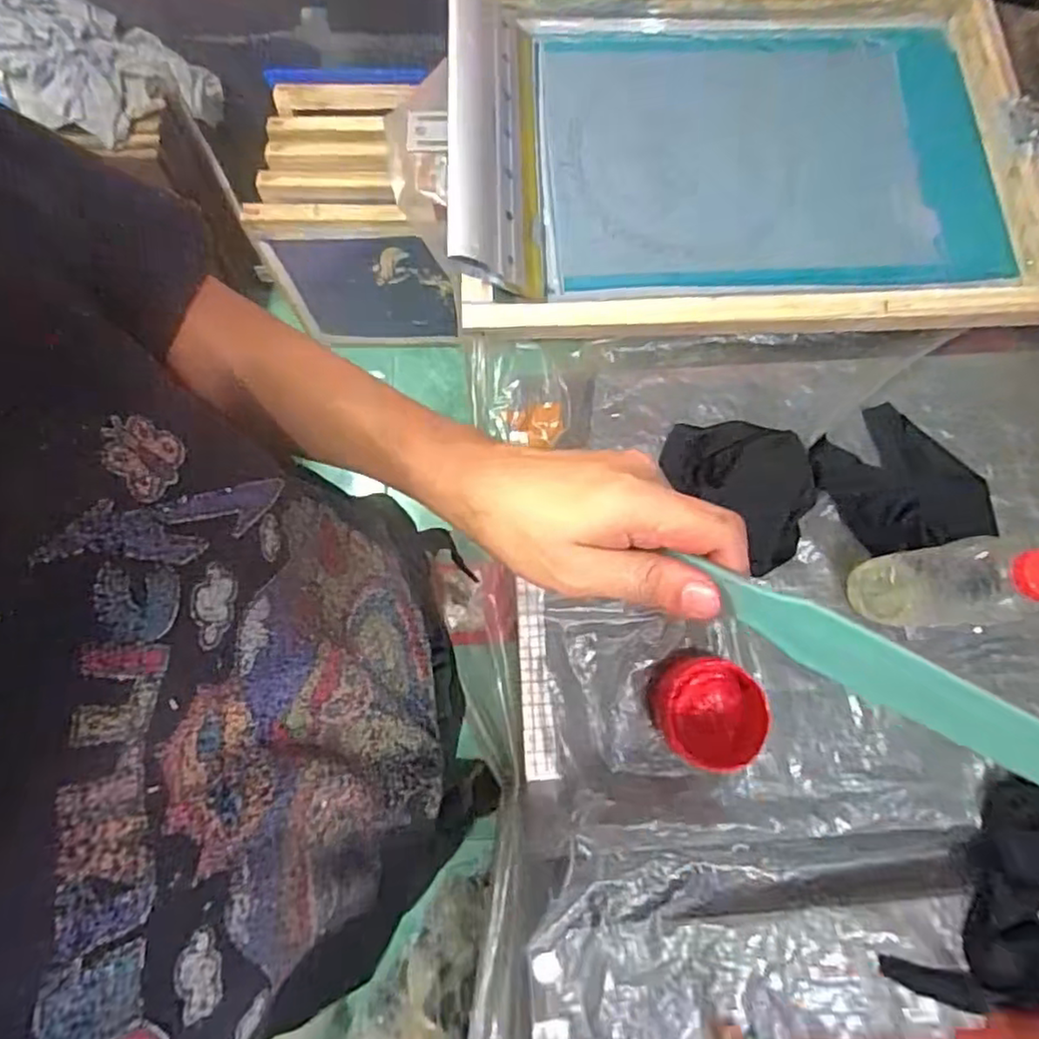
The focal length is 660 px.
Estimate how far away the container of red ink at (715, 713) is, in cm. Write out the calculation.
Edge pixels: (647, 711), (769, 711)
Actual size ≈ 11.0 cm
Size in the image = 769 − 647 = 122 px
Distance = focal length × actual size ÷ size in the image = 660 × 11.0 ÷ 122 = 59.5 cm
